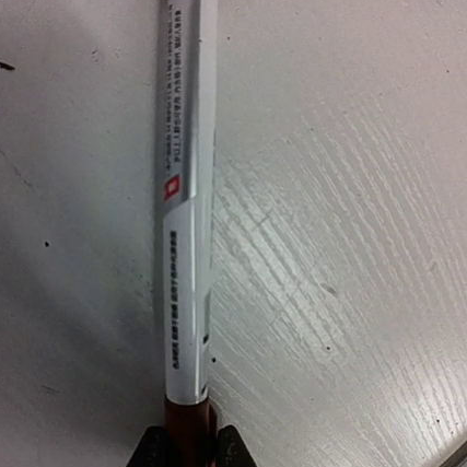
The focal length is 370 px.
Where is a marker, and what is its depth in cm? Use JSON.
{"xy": [188, 54], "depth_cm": 7.5}
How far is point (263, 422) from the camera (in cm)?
9.8
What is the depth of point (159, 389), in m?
0.092
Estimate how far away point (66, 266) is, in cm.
8.3
